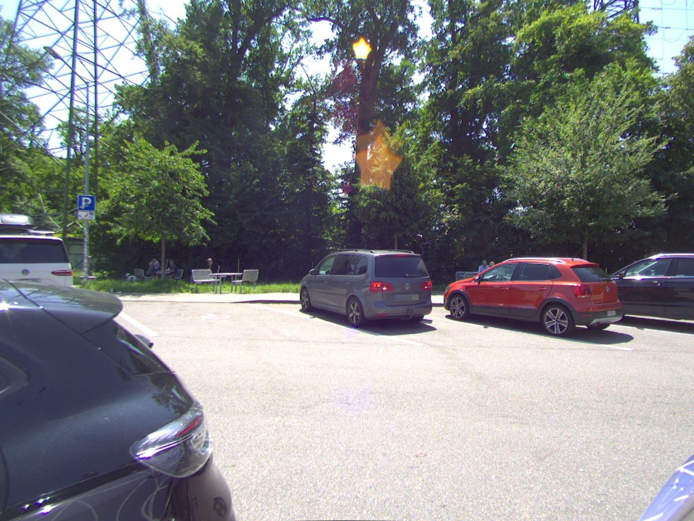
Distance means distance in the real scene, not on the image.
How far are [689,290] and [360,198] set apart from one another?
12046 mm

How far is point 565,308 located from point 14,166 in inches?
2159

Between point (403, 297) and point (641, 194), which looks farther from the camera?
point (641, 194)

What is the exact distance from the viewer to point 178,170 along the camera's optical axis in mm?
18980

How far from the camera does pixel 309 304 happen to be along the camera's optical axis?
11.3 meters

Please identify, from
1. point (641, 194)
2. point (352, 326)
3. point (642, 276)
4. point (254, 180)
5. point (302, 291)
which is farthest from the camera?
point (254, 180)

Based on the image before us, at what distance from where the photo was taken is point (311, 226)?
2930 cm

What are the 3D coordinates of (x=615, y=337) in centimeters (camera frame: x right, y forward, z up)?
(501, 805, -138)

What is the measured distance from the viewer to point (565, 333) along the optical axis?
8.18 metres

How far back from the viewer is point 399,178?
18385 millimetres

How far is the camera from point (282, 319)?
9786 mm

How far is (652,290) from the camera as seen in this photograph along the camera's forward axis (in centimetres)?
939

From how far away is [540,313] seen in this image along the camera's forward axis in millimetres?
8622

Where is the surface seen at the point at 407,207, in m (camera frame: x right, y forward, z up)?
(2.54, 18.04, 2.12)

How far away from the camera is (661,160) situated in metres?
21.6

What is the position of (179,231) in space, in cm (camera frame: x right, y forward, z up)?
(-694, 1778, 115)

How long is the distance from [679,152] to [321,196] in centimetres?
1899

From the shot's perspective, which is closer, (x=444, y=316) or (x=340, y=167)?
(x=444, y=316)

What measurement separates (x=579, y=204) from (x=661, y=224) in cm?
730

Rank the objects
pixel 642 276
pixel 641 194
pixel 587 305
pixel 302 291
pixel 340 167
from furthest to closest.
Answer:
pixel 340 167, pixel 641 194, pixel 302 291, pixel 642 276, pixel 587 305

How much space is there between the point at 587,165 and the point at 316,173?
14597mm

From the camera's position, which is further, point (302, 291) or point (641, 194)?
point (641, 194)

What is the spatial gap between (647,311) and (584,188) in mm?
7898
